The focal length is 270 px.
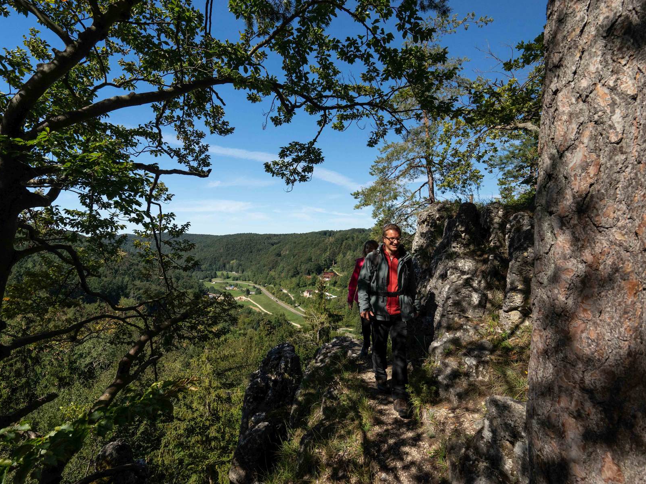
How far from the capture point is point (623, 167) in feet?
4.65

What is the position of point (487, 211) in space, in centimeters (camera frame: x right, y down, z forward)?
(376, -70, 636)

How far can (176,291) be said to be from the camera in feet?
23.1

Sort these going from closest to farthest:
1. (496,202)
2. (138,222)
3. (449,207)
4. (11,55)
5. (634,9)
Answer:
(634,9), (138,222), (11,55), (496,202), (449,207)

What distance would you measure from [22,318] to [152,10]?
8818 mm

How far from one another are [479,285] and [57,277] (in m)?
9.76

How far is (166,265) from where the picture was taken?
6681 millimetres

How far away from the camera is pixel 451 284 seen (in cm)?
578

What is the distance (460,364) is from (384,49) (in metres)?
5.36

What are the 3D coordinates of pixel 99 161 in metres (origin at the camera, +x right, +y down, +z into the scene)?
(-2.58, -0.92, 3.05)

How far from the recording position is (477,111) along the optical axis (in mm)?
5951

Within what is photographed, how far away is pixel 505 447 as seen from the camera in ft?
8.54

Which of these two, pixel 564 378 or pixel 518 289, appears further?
pixel 518 289

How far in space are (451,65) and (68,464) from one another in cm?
3120

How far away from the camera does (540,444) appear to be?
62.7 inches

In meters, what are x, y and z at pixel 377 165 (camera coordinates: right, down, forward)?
(2.89, -4.08, 14.65)

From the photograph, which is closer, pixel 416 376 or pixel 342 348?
pixel 416 376

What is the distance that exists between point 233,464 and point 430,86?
8.03 m

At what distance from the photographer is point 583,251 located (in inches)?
58.9

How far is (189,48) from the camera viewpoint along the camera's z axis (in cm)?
420

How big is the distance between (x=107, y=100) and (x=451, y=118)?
5.96 m

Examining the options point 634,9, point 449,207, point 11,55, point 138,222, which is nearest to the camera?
point 634,9

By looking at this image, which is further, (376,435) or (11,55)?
(11,55)
